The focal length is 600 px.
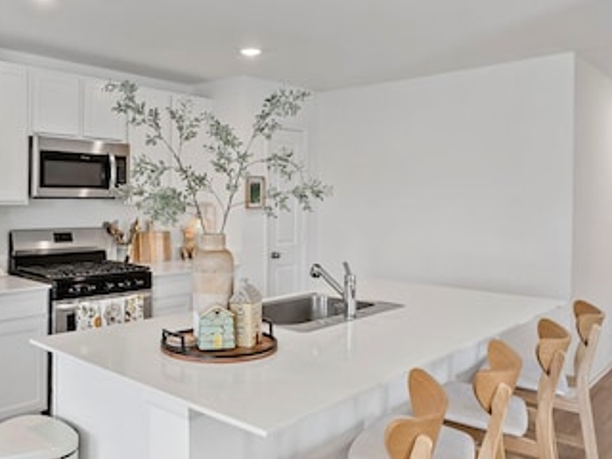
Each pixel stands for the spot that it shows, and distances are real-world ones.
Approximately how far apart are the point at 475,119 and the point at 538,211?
820mm

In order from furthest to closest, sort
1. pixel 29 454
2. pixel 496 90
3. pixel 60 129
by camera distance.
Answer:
1. pixel 496 90
2. pixel 60 129
3. pixel 29 454

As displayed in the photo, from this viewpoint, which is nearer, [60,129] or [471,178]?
[60,129]

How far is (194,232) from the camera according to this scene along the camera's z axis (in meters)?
4.90

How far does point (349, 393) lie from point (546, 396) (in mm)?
920

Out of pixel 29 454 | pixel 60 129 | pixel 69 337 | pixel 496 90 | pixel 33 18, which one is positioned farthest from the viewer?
pixel 496 90

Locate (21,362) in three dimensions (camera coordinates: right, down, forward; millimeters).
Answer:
(-1678, 783, 3415)

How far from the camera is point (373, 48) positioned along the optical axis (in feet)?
13.1

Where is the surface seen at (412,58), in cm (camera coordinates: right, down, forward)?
(72, -120, 426)

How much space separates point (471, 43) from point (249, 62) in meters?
1.49

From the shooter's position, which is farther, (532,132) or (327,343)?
(532,132)

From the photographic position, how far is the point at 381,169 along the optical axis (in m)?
5.18

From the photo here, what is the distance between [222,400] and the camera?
154 centimetres

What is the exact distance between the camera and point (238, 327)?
6.63 ft

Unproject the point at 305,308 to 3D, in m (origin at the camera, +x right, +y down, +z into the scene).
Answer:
(-0.02, 0.39, 3.07)

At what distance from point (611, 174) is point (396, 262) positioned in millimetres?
1852

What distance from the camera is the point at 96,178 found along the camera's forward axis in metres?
4.08

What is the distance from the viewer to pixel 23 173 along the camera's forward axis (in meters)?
3.67

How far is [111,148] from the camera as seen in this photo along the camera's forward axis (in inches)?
164

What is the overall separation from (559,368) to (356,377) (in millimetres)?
899

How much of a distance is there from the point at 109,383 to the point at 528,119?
140 inches

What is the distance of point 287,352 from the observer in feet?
6.77

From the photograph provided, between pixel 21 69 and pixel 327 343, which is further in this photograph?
pixel 21 69
